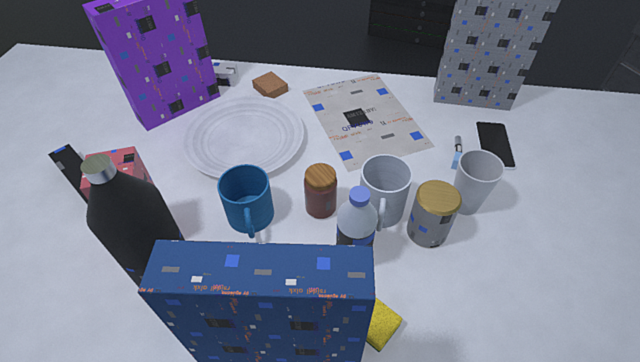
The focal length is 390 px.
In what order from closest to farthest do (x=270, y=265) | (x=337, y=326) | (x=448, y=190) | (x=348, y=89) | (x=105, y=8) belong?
1. (x=270, y=265)
2. (x=337, y=326)
3. (x=448, y=190)
4. (x=105, y=8)
5. (x=348, y=89)

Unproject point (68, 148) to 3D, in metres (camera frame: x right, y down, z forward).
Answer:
(-0.525, -0.069, 0.823)

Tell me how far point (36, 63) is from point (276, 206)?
2.819 feet

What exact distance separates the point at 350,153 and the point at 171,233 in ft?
1.474

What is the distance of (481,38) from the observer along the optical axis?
0.823 m

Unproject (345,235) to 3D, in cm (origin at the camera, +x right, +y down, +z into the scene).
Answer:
(3.9, 8.4, 60.0)

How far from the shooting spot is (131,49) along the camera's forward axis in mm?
777

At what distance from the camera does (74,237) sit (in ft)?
2.380

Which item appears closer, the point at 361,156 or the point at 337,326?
the point at 337,326

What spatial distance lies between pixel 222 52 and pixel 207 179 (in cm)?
194.7

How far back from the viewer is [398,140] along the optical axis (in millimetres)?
882

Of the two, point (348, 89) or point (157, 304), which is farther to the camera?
point (348, 89)

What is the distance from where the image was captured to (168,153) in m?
0.863

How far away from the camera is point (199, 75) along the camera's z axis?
912 mm

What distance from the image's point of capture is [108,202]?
0.435 metres

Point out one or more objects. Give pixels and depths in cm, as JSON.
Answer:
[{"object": "plate", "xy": [242, 134], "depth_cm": 89.3}, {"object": "box", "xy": [263, 302], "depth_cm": 34.6}, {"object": "phone", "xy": [495, 141], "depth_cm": 86.4}, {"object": "bottle", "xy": [126, 215], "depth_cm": 44.6}]

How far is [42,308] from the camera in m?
0.639

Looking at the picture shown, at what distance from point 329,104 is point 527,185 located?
1.567 ft
